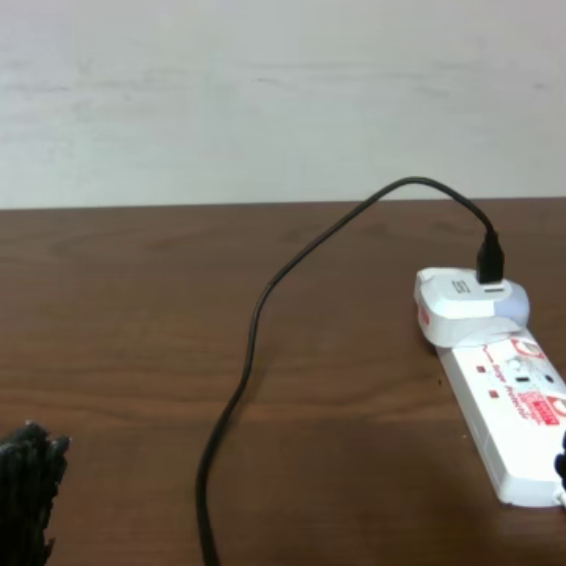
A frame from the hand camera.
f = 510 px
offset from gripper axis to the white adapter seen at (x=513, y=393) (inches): right: 5.1, down: 4.6
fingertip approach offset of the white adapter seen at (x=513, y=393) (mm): 179
